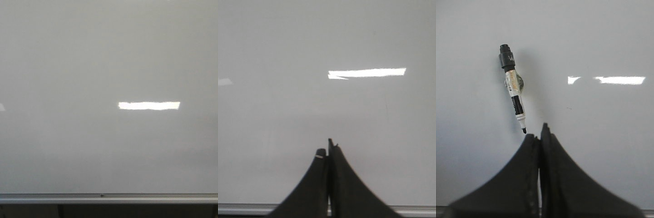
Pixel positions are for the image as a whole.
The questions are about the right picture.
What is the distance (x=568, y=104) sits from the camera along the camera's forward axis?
355 millimetres

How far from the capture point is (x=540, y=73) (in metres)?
0.356

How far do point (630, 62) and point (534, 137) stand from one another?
0.282 metres

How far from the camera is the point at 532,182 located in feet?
0.251

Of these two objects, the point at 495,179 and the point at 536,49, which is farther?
the point at 536,49

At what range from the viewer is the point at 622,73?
1.152 ft

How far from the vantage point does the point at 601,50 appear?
35.1cm

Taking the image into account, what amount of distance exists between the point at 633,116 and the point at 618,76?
67mm

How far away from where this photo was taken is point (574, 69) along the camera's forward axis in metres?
0.353

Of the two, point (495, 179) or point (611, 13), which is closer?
point (495, 179)

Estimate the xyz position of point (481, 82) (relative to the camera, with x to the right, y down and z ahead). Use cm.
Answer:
(-10.4, -4.3, 35.9)

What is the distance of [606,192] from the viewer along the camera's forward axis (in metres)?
0.070

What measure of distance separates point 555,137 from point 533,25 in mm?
282

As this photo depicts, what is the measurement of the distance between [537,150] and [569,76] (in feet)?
0.845

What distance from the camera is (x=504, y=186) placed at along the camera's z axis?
0.069 metres

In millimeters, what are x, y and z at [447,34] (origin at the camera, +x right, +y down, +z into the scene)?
(-158, -121, 357)

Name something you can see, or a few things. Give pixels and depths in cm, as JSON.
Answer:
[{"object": "black-capped marker", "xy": [513, 93], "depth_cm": 33.1}, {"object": "board", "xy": [614, 136], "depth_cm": 35.5}]
